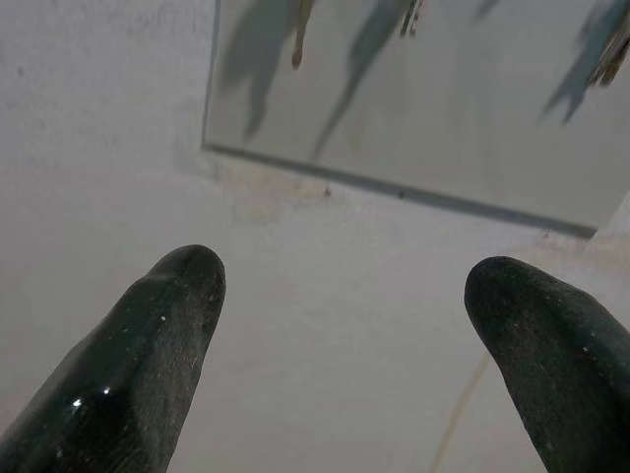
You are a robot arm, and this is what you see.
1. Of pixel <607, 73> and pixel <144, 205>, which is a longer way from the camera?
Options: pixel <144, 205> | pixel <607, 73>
pixel <144, 205>
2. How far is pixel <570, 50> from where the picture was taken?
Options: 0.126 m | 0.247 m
0.247 m
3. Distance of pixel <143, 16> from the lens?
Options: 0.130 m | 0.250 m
0.250 m
